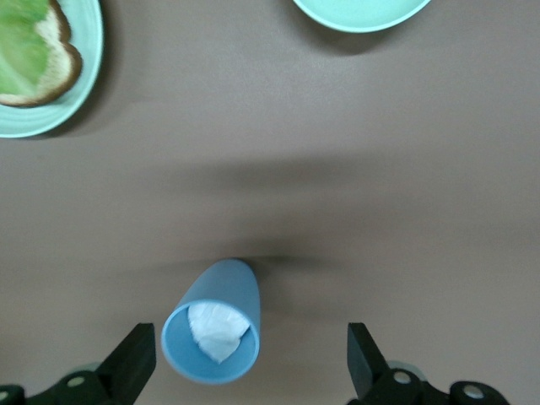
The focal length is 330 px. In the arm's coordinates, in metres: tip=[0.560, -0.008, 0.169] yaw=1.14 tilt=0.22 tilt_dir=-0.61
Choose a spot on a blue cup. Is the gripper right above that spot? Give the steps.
Blue cup: at (228, 283)
Spot straight below the gripper: (269, 214)
Error right in the image ≈ -0.034 m
Error up in the image ≈ -0.043 m
Image right, in the arm's axes = (cos(yaw), sin(yaw)) = (cos(1.14), sin(1.14)) = (0.418, 0.909)
Image up, in the arm's axes = (-sin(yaw), cos(yaw)) = (-0.909, 0.418)
Move = error right * image right + error up * image up = -0.034 * (0.418, 0.909) + (-0.043) * (-0.909, 0.418) = (0.025, -0.049) m
Target = tip + move = (0.560, -0.008) + (0.025, -0.049) = (0.585, -0.057) m
Distance to move = sqrt(0.025^2 + (-0.049)^2) = 0.055 m
Lined up (within 0.02 m)? 0.055 >= 0.02, so no
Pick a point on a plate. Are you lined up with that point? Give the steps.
Plate: at (19, 122)
Spot straight below the gripper: (269, 214)
Error right in the image ≈ -0.235 m
Error up in the image ≈ 0.098 m
Image right, in the arm's axes = (cos(yaw), sin(yaw)) = (cos(1.14), sin(1.14)) = (0.418, 0.909)
Image up, in the arm's axes = (-sin(yaw), cos(yaw)) = (-0.909, 0.418)
Move = error right * image right + error up * image up = -0.235 * (0.418, 0.909) + 0.098 * (-0.909, 0.418) = (-0.187, -0.173) m
Target = tip + move = (0.560, -0.008) + (-0.187, -0.173) = (0.373, -0.181) m
Distance to move = sqrt((-0.187)^2 + (-0.173)^2) = 0.255 m
Lined up (within 0.02 m)? 0.255 >= 0.02, so no
